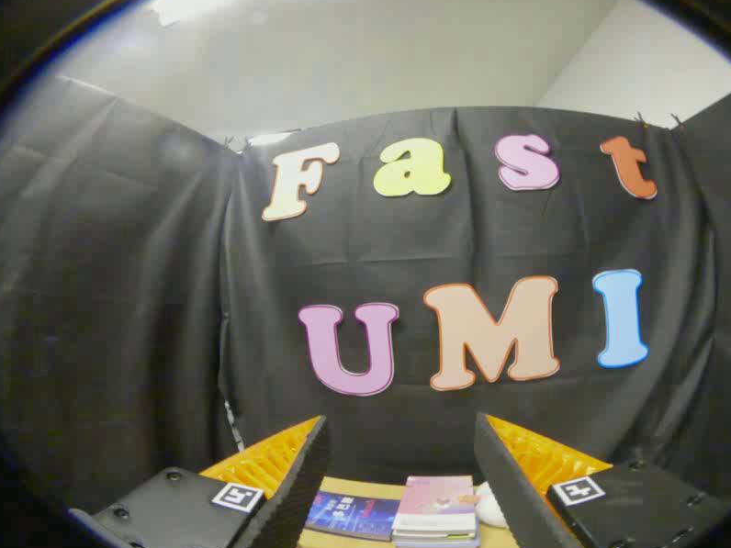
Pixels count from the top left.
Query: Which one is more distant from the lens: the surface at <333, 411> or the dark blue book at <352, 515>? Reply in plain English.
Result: Depth comparison of the surface at <333, 411> and the dark blue book at <352, 515>: the farther is the surface at <333, 411>.
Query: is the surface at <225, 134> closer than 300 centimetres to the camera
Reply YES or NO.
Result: YES
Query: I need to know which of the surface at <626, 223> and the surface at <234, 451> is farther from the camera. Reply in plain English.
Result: As for the surface at <626, 223> and the surface at <234, 451>, the farther away is the surface at <234, 451>.
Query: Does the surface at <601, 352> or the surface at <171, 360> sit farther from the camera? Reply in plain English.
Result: Between the surface at <601, 352> and the surface at <171, 360>, the greater distance from the camera belongs to the surface at <171, 360>.
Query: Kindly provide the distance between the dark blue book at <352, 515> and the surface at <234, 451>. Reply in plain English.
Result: Taking depth into account, the dark blue book at <352, 515> and the surface at <234, 451> are 62.1 centimetres apart.
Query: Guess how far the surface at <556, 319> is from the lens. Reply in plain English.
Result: The camera depth at the surface at <556, 319> is 66.8 centimetres.
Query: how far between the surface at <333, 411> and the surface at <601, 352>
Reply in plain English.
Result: The surface at <333, 411> and the surface at <601, 352> sit about 81.9 centimetres from each other.
